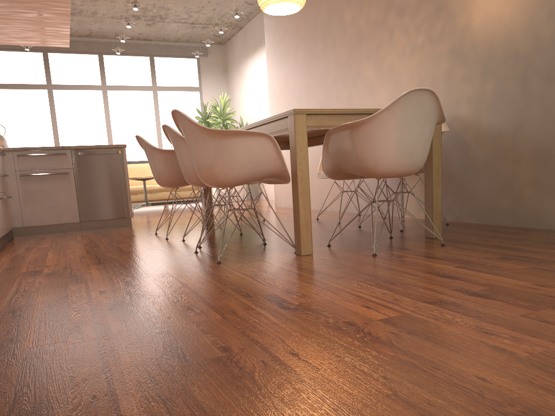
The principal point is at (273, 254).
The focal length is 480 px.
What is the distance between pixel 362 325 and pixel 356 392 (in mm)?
453

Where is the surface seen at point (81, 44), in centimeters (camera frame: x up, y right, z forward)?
(417, -382, 947)

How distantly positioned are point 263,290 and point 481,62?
270 centimetres

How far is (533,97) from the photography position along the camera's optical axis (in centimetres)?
317

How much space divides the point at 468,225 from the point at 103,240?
2.99m

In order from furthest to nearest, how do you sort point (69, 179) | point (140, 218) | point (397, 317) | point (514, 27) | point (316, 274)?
point (140, 218) > point (69, 179) > point (514, 27) > point (316, 274) > point (397, 317)

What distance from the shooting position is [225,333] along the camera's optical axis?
4.73ft

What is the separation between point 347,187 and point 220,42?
6.66 m

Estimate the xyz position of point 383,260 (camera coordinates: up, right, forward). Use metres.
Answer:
(-0.03, 0.56, 2.44)

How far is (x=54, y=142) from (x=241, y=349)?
9616 millimetres

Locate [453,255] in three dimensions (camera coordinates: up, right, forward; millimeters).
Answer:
(-8, 923, 2453)

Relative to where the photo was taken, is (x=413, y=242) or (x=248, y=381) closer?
(x=248, y=381)

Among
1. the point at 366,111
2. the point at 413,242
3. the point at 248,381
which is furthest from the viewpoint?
the point at 413,242

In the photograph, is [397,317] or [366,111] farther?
[366,111]

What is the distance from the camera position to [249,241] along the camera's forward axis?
3.49 metres

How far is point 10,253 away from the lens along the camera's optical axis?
364cm

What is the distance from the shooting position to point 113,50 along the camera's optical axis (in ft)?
31.9

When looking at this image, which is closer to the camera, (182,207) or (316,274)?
(316,274)

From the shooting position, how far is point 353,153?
8.72 feet

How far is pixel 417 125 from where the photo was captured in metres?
2.55

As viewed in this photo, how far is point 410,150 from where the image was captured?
2587 millimetres

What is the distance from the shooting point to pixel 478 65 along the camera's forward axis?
11.6ft

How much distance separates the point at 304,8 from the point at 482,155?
333 cm
